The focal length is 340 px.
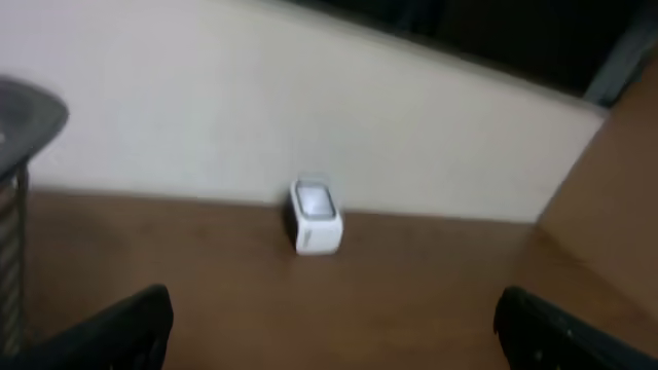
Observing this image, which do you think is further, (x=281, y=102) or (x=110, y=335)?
(x=281, y=102)

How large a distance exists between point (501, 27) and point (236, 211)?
69.6cm

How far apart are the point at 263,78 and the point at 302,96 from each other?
76mm

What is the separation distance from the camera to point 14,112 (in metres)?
0.234

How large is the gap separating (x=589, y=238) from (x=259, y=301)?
905 mm

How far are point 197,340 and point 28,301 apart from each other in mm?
196

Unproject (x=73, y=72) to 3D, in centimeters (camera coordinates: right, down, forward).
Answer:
(-37.7, -16.5, 48.3)

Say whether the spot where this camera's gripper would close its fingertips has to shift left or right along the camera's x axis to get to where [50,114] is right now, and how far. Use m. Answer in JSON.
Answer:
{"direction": "left", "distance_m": 0.186}

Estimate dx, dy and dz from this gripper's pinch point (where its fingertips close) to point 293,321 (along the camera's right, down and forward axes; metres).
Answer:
(-0.052, 0.156, 0.370)

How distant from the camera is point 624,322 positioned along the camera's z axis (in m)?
0.708

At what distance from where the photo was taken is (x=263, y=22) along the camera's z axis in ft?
1.724

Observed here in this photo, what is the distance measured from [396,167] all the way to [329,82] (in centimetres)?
25.4

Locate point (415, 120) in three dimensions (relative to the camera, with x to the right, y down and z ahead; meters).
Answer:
(0.179, -0.136, 0.704)

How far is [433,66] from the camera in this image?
0.654 metres

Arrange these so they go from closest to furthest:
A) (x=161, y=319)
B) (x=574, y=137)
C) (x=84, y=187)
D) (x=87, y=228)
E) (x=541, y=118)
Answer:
(x=161, y=319) < (x=87, y=228) < (x=84, y=187) < (x=541, y=118) < (x=574, y=137)

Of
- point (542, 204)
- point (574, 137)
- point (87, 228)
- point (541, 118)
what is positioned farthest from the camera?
point (542, 204)

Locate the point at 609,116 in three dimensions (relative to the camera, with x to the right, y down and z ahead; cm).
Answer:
(73.9, -18.3, 87.7)

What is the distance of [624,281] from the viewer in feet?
2.680

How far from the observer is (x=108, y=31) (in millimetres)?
470

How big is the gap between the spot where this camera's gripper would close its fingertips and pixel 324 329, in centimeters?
41.0

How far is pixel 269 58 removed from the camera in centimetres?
55.4

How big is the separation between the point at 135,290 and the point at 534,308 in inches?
18.93

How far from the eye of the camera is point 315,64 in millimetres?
582

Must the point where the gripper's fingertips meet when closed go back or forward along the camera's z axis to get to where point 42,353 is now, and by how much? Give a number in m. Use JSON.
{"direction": "back", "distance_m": 0.036}

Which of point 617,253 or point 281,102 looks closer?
point 281,102

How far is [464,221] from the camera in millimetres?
889
